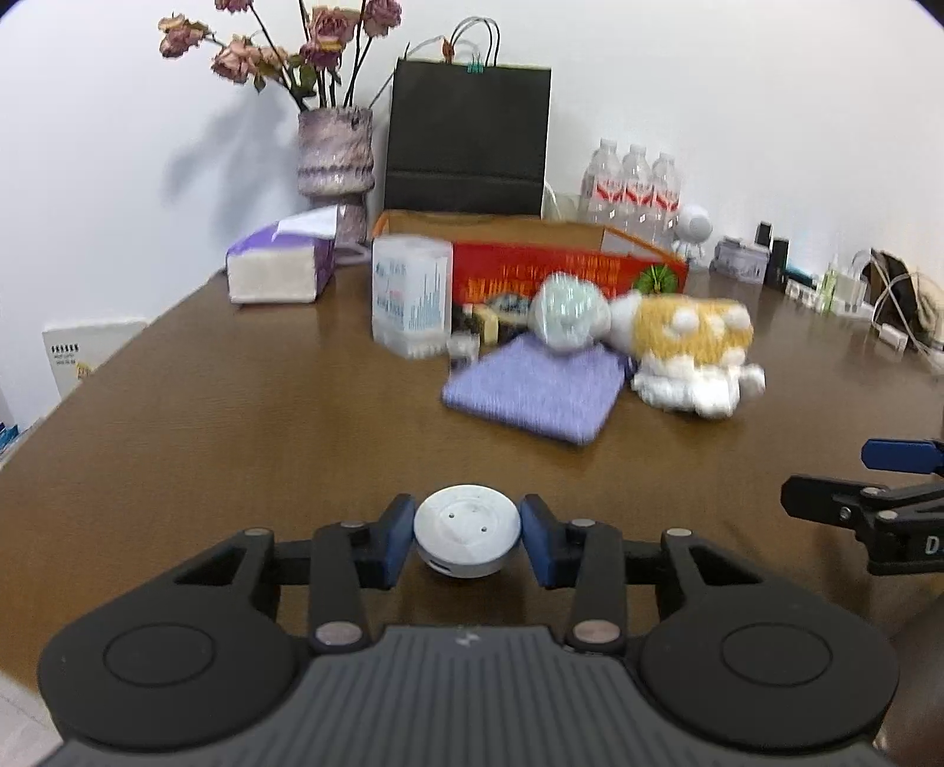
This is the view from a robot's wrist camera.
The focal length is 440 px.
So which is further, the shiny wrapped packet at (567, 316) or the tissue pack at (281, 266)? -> the tissue pack
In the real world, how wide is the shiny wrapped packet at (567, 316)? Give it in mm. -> 57 mm
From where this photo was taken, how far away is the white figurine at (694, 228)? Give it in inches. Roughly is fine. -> 29 in
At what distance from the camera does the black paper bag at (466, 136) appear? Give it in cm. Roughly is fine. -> 62 cm
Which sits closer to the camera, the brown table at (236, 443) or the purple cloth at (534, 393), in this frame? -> the brown table
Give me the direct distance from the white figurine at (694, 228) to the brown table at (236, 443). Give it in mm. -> 856 mm
